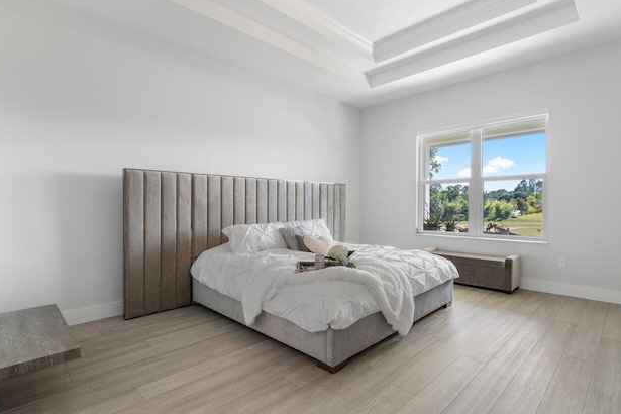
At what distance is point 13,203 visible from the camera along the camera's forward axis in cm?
264

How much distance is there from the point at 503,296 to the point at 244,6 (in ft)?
13.9

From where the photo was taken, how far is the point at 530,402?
1.79 m

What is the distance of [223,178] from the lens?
3.72 m

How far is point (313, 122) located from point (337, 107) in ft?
2.33

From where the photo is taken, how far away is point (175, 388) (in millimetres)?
1934

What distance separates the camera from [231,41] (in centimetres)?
342

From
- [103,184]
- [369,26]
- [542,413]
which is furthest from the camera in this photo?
[369,26]

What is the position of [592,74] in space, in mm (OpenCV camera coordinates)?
(3203, -1509, 3628)

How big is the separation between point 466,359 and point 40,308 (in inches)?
127

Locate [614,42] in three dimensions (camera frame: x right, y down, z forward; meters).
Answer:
(3.33, -1.80, 3.50)

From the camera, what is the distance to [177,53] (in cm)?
354

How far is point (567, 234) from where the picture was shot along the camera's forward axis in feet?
12.5

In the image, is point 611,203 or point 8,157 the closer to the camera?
point 8,157

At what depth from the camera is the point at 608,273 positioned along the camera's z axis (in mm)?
3541

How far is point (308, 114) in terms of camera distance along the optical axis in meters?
5.01

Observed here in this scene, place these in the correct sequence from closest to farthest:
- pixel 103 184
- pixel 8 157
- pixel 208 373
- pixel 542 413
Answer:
pixel 542 413, pixel 208 373, pixel 8 157, pixel 103 184

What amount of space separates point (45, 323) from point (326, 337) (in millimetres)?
1921

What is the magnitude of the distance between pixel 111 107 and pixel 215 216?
1474mm

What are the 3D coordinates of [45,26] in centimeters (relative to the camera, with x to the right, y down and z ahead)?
(-230, -157, 278)

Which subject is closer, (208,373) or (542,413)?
(542,413)

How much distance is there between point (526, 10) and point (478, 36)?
1.78ft
